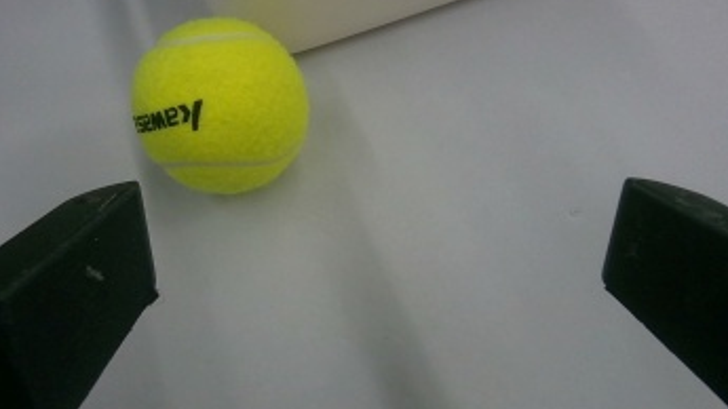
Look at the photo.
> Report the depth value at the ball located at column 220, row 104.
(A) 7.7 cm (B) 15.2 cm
B
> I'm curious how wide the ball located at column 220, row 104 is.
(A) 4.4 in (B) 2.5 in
B
